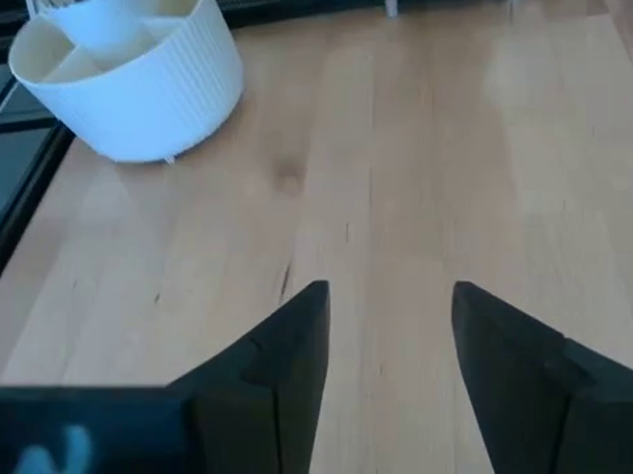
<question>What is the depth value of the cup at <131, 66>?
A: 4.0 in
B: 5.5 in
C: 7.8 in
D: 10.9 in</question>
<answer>D</answer>
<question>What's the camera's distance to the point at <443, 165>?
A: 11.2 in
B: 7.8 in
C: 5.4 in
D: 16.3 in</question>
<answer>A</answer>
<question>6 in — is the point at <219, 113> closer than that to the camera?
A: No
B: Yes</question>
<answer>A</answer>
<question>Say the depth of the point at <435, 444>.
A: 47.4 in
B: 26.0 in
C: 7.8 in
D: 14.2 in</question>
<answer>C</answer>
